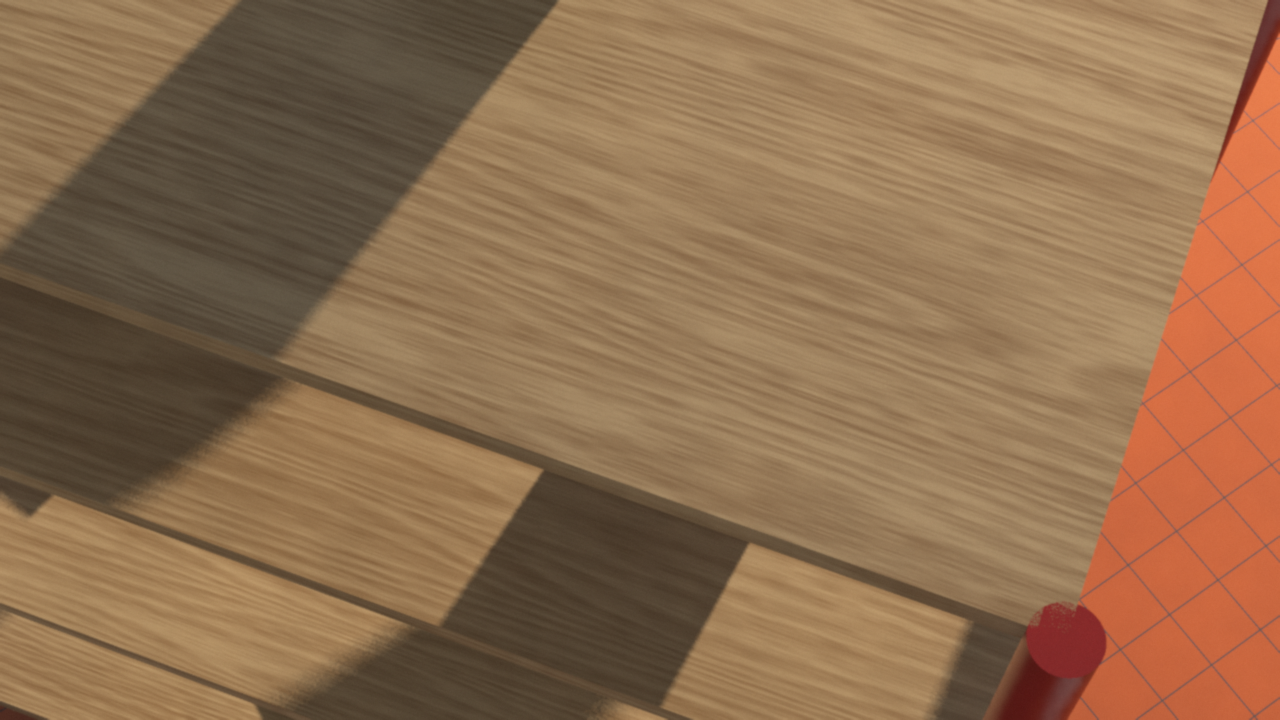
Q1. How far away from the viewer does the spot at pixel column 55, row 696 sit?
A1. about 1.229 m

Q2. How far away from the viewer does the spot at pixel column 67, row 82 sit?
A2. about 0.734 m

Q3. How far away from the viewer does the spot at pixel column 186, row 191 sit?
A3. about 0.719 m

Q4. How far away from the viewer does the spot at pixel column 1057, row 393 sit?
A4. about 0.697 m

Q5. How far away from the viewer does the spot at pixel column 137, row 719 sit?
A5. about 1.225 m

